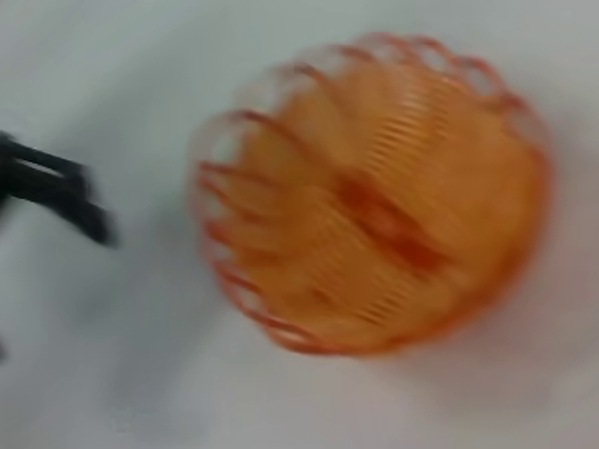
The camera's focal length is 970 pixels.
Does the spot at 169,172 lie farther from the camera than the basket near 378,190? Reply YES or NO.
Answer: YES
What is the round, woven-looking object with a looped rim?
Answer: A basket
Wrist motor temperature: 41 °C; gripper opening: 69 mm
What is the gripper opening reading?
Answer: The gripper opening reads 69 mm.
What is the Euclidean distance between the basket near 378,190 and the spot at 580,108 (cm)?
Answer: I get 8.6cm.
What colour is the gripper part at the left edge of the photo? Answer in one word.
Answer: Black
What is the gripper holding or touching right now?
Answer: Nothing
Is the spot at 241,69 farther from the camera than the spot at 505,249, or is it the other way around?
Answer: The more distant is the spot at 241,69.
